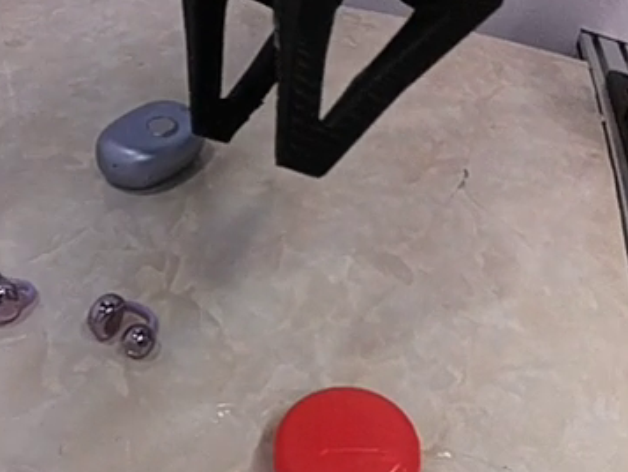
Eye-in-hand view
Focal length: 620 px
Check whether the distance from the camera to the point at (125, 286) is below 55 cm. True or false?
true
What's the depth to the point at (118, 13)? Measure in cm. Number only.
51.6
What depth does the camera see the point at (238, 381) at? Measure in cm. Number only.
22.9
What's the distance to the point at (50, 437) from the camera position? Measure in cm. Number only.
20.1
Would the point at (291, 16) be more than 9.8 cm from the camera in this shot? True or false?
true
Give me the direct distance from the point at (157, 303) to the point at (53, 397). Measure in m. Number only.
0.061
